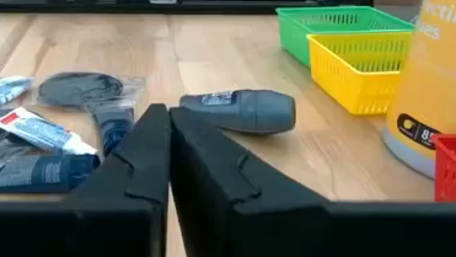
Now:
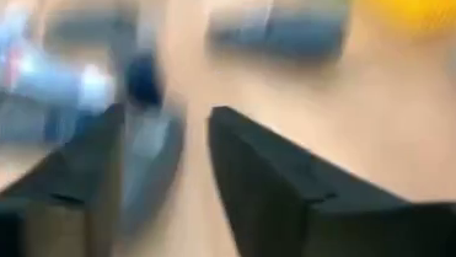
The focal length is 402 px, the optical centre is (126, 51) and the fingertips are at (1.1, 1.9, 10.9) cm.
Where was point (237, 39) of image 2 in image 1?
[207, 111]
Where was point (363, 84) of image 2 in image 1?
[309, 156]
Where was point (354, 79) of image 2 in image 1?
[302, 151]
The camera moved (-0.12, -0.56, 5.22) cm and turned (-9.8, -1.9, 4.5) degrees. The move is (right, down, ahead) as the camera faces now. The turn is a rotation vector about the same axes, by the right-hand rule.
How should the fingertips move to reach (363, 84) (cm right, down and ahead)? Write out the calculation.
Match in image 1: (309, 156)
Lens distortion: small
With the camera's turn undone = (309, 156) rotated by (9.8, 1.9, -4.5) degrees = (325, 71)
Disparity in x = 325 − 363 = -38 px
Pixels from centre = 325 − 126 = 199 px
Depth = (focal length × move right − pixels from centre × move ahead) ÷ disparity = (402 × (-0.12) − 199 × 5.22) ÷ (-38) = (-48.24 − 1038.78) ÷ (-38) = -1087.02 ÷ (-38) = 28.6 cm
Right of the camera ≈ 17.0 cm
Down from the camera ≈ 2.4 cm
From the fingertips = (right, down, depth) − fingertips = (17.0, 2.4, 28.6) − (1.1, 1.9, 10.9) = (15.9, 0.5, 17.7) cm
Between the fingers? no
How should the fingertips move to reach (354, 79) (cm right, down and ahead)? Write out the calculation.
Match in image 1: (302, 151)
Lens distortion: small
With the camera's turn undone = (302, 151) rotated by (9.8, 1.9, -4.5) degrees = (318, 67)
Disparity in x = 318 − 354 = -36 px
Pixels from centre = 318 − 126 = 192 px
Depth = (focal length × move right − pixels from centre × move ahead) ÷ disparity = (402 × (-0.12) − 192 × 5.22) ÷ (-36) = (-48.24 − 1002.24) ÷ (-36) = -1050.48 ÷ (-36) = 29.2 cm
Right of the camera = (x − centre x) × depth ÷ focal length = (354 − 126) × 29.2 ÷ 402 = 16.6 cm
Down from the camera = (y − centre y) × depth ÷ focal length = (79 − 51) × 29.2 ÷ 402 = 2.0 cm
From the fingertips = (right, down, depth) − fingertips = (16.6, 2.0, 29.2) − (1.1, 1.9, 10.9) = (15.5, 0.1, 18.3) cm
Between the fingers? no
